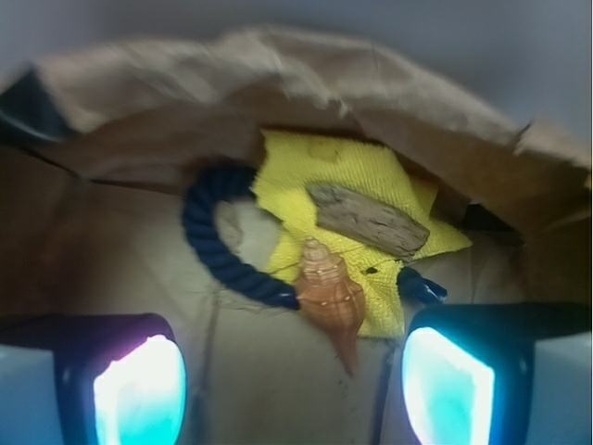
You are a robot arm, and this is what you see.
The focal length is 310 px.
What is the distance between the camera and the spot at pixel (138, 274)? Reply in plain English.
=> The camera is 17.3 cm from the spot at pixel (138, 274).
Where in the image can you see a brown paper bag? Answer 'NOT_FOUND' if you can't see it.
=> (140, 103)
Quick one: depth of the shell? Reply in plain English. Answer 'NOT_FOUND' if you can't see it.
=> About 14.6 cm.
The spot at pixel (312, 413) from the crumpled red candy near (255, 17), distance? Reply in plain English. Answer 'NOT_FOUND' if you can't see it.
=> NOT_FOUND
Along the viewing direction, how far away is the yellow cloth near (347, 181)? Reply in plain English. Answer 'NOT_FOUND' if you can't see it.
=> Around 15.4 cm.
